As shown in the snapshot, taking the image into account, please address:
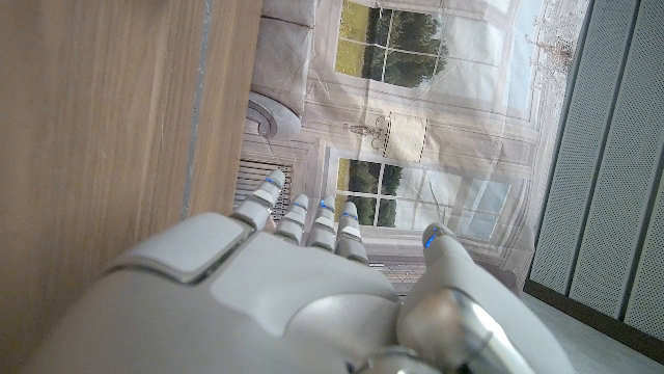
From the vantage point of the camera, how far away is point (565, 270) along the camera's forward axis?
1.192m

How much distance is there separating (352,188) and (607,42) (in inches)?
60.58

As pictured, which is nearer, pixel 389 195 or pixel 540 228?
pixel 389 195

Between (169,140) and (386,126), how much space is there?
0.494 meters

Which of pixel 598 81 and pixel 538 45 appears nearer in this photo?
pixel 538 45

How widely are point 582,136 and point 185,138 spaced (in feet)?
5.661

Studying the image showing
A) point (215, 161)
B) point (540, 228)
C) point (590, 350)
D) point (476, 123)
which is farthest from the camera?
point (540, 228)

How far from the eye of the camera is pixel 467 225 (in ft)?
2.307

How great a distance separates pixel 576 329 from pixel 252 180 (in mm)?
1492

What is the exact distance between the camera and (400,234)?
26.92 inches

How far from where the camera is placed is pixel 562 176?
1247 mm

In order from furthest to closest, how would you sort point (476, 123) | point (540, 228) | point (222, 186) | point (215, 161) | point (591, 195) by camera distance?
1. point (540, 228)
2. point (591, 195)
3. point (476, 123)
4. point (222, 186)
5. point (215, 161)

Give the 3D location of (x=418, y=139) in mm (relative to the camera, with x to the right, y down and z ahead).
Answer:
(225, -139, 630)

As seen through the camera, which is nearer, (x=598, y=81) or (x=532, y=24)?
(x=532, y=24)

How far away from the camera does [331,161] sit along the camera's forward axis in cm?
61.0

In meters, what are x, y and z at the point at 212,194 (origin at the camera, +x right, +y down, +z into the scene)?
(-0.213, 0.000, 0.394)

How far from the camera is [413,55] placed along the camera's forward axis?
0.581 m

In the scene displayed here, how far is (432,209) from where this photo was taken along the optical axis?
2.259 feet

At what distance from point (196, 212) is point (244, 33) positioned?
0.319 m

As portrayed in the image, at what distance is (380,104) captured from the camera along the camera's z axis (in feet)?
1.957

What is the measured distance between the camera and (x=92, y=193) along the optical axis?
0.518 feet

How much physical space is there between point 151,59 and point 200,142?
13.1 centimetres

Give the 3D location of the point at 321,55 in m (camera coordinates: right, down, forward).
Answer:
(-0.037, -0.313, 0.561)
